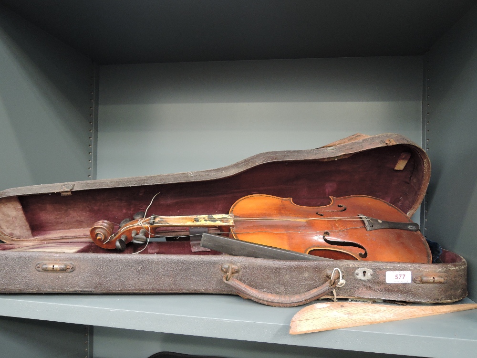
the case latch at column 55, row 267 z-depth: 437 mm
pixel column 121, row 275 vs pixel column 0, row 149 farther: pixel column 0, row 149
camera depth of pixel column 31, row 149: 583 mm
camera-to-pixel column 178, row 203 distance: 579 mm
